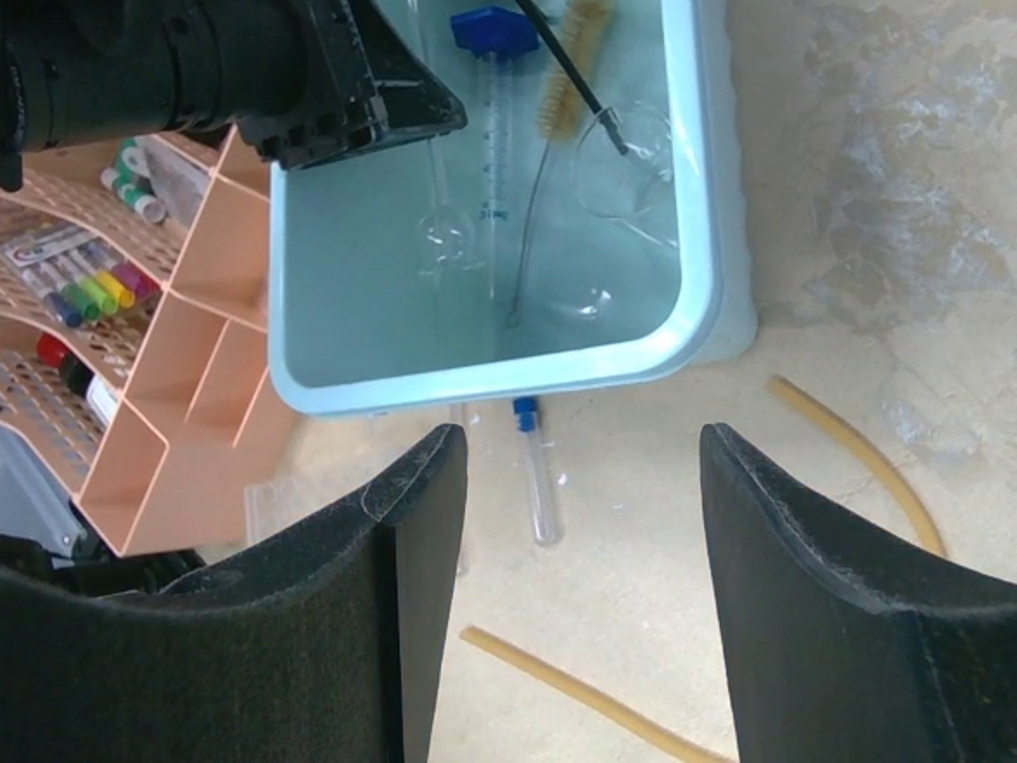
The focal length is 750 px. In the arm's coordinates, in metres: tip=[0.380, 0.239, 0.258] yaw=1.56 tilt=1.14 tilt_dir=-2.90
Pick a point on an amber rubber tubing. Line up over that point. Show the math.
Amber rubber tubing: pixel (793, 395)
Where the gripper would land: (822, 472)
Gap right in the picture ≈ -0.012 m
Gap up in the picture ≈ 0.038 m
Picture right, in the arm's axes = (cos(yaw), sin(yaw)) = (cos(1.56), sin(1.56)) = (0.011, 1.000)
Picture up, in the arm's axes = (-sin(yaw), cos(yaw)) = (-1.000, 0.011)
Move = gap right × picture right + gap up × picture up = -0.012 × (0.011, 1.000) + 0.038 × (-1.000, 0.011) = (-0.038, -0.012) m
Goal = tip + move = (0.380, 0.239) + (-0.038, -0.012) = (0.342, 0.227) m
Length of the move = √((-0.038)² + (-0.012)²) = 0.040 m
Already lined up (within 0.02 m)? 0.040 ≥ 0.02, so no
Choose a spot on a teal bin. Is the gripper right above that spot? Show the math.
Teal bin: pixel (440, 305)
Where the gripper would land: (822, 472)
Gap right in the picture ≈ -0.199 m
Gap up in the picture ≈ 0.096 m
Picture right, in the arm's axes = (cos(yaw), sin(yaw)) = (cos(1.56), sin(1.56)) = (0.011, 1.000)
Picture up, in the arm's axes = (-sin(yaw), cos(yaw)) = (-1.000, 0.011)
Move = gap right × picture right + gap up × picture up = -0.199 × (0.011, 1.000) + 0.096 × (-1.000, 0.011) = (-0.098, -0.198) m
Goal = tip + move = (0.380, 0.239) + (-0.098, -0.198) = (0.282, 0.041) m
Length of the move = √((-0.098)² + (-0.198)²) = 0.221 m
Lined up (within 0.02 m)? 0.221 ≥ 0.02, so no
